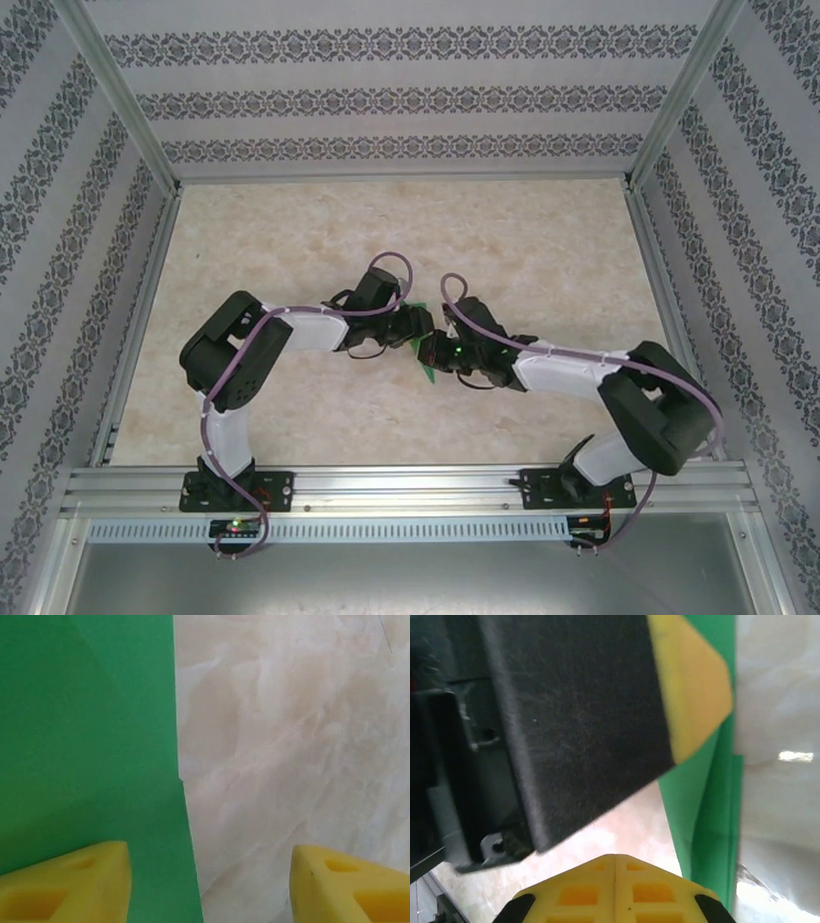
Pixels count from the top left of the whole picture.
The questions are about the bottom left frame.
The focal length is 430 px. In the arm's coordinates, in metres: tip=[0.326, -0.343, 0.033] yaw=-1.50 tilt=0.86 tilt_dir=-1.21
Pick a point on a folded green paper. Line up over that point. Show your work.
Folded green paper: at (31, 684)
Where the gripper would land: (169, 842)
Offset right in the image ≈ -0.029 m
Offset up in the image ≈ 0.042 m
Image right, in the arm's axes = (cos(yaw), sin(yaw)) = (cos(-1.50), sin(-1.50)) = (0.071, -0.997)
Image up, in the arm's axes = (-sin(yaw), cos(yaw)) = (0.997, 0.071)
Move = offset right × image right + offset up × image up = -0.029 × (0.071, -0.997) + 0.042 × (0.997, 0.071) = (0.040, 0.032) m
Target = tip + move = (0.326, -0.343) + (0.040, 0.032) = (0.366, -0.311) m
Distance to move = √(0.040² + 0.032²) = 0.051 m
Lined up to begin with (within 0.02 m)? 0.051 ≥ 0.02, so no
